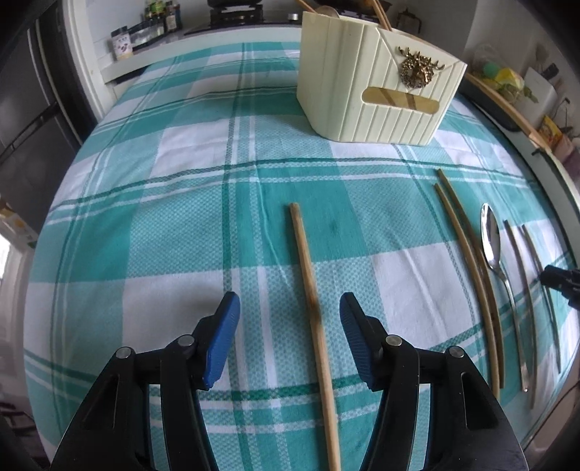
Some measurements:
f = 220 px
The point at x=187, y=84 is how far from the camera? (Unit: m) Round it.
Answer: approx. 0.29 m
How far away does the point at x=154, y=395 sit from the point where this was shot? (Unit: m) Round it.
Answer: approx. 0.10 m
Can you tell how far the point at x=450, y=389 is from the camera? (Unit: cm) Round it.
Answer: approx. 5 cm
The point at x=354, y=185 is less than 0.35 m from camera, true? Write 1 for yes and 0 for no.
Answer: 1
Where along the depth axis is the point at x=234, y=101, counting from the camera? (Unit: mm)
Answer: approx. 245 mm
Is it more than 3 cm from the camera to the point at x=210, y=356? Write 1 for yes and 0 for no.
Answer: 1
